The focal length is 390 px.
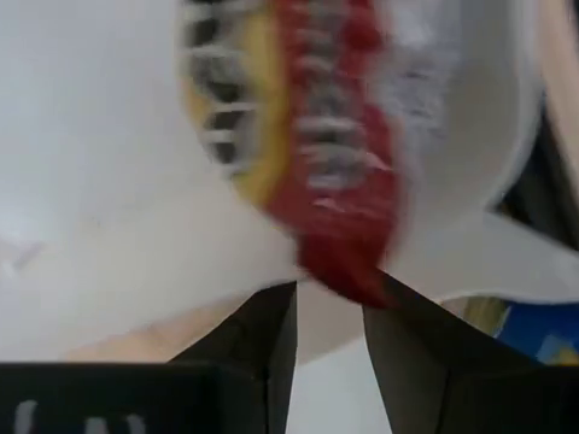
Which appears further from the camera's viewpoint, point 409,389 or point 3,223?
point 3,223

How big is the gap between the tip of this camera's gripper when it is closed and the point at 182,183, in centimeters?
8.0

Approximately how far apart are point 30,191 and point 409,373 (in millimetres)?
157

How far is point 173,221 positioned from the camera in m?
0.163

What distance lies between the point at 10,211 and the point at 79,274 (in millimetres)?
37

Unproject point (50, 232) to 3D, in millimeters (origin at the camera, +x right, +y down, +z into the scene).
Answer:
(-100, 6, 161)

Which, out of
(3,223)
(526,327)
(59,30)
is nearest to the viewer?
(526,327)

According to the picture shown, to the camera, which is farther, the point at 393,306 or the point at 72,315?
the point at 72,315

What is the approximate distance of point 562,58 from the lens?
121 mm

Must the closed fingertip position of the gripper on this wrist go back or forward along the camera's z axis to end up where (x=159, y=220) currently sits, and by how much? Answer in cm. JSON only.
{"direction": "forward", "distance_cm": 5.4}

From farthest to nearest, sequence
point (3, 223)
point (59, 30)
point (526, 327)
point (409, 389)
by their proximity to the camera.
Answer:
point (3, 223), point (59, 30), point (526, 327), point (409, 389)

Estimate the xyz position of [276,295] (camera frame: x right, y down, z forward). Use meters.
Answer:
(-0.003, 0.017, 0.085)

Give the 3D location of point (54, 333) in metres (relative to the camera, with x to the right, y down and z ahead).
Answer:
(-0.102, 0.050, 0.167)

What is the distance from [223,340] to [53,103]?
0.409 ft

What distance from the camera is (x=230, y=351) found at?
61 millimetres

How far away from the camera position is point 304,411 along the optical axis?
203 mm

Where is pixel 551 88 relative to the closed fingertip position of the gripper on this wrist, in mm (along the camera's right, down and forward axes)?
(74, -61, 15)

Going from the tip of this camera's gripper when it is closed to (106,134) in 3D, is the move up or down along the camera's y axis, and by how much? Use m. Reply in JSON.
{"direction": "up", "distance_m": 0.051}

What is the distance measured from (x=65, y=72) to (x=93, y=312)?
98 millimetres

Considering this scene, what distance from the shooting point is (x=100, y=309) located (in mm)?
167

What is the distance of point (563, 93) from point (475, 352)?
0.357ft

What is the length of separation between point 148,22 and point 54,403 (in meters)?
0.127

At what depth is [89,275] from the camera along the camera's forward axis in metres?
0.165

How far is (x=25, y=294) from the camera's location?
164 mm

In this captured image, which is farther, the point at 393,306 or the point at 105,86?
the point at 105,86

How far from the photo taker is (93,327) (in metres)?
0.168

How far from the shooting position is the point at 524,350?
4.08 inches
